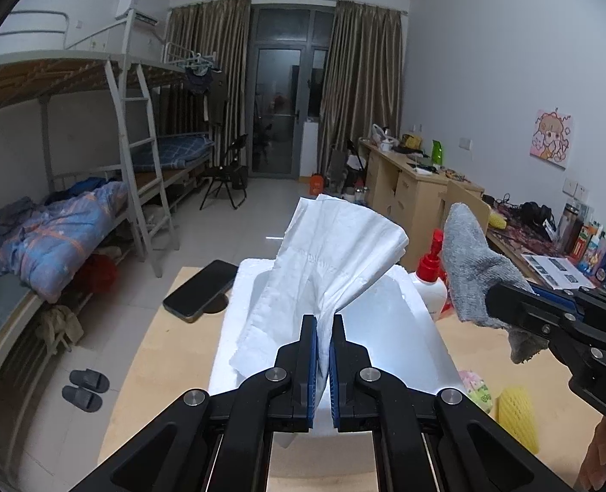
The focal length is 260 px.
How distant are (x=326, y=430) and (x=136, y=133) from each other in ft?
11.93

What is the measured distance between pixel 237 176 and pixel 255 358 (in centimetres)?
318.4

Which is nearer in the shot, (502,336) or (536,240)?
(502,336)

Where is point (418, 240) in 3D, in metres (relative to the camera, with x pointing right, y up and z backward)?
(0.798, 0.039, -1.710)

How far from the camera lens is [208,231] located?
2.26 m

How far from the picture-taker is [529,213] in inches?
36.83

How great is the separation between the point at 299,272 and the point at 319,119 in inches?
140.60

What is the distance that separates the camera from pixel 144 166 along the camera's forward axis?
238.1 centimetres

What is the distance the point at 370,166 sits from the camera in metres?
2.64

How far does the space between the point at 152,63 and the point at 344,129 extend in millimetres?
2511

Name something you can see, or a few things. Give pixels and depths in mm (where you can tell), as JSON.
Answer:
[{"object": "cloth", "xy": [469, 272], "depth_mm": 111}, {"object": "yellow foam net", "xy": [519, 415]}, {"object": "small pink-green pack", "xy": [475, 387], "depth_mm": 270}, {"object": "white tissue", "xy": [336, 252], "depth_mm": 123}, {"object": "black phone", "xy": [201, 287], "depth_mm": 456}, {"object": "open white foam box", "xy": [399, 320], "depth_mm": 234}]

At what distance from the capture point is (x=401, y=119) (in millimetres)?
3101

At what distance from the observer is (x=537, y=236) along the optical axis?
859 millimetres

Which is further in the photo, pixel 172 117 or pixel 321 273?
pixel 172 117

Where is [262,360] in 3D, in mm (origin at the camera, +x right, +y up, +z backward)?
(-20, -56, -120)

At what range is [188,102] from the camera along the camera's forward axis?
302.0cm

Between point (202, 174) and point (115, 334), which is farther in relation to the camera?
point (202, 174)

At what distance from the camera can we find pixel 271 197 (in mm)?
3099
